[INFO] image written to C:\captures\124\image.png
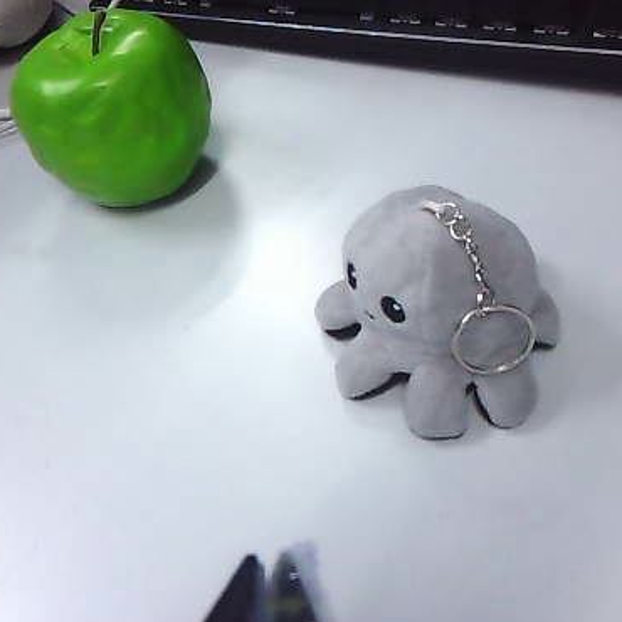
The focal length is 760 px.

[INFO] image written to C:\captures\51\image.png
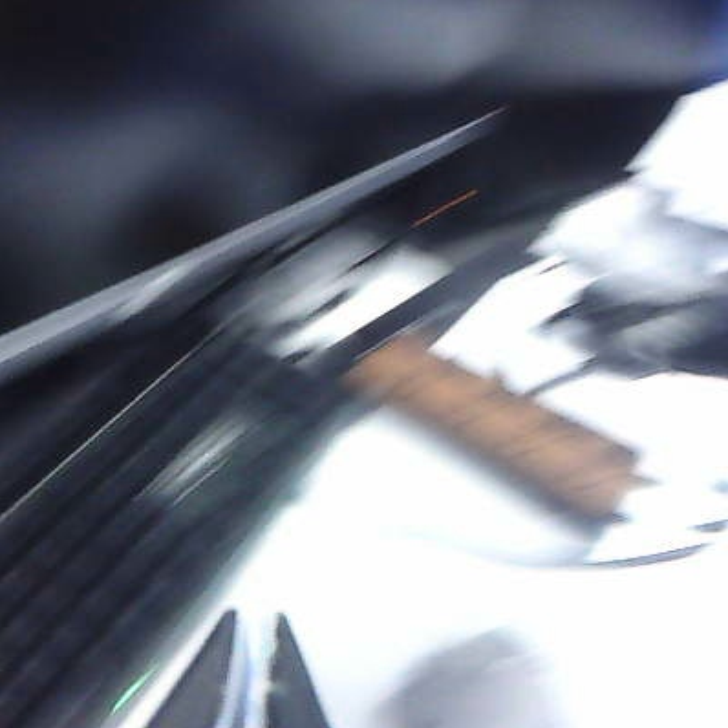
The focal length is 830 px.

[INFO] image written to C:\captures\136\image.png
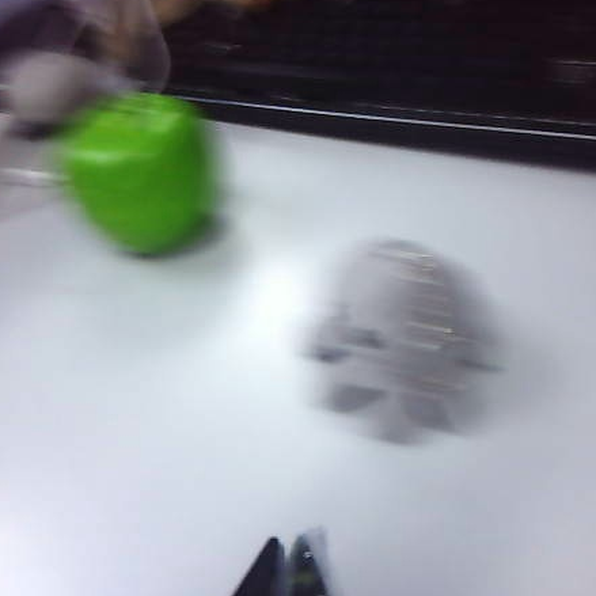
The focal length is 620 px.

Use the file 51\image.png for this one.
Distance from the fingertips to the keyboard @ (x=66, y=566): 0.359 metres.
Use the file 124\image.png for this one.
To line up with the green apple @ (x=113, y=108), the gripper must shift left.
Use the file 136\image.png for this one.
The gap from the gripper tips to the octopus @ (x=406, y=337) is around 0.136 metres.
